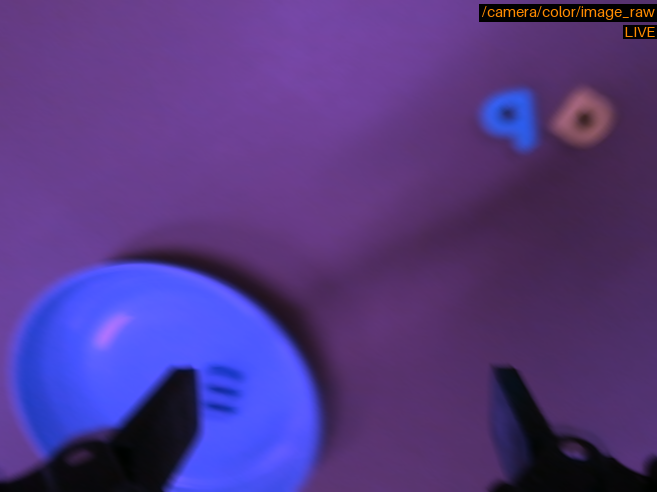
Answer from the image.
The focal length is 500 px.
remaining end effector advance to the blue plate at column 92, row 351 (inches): 6.2
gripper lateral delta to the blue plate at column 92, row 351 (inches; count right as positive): -7.0
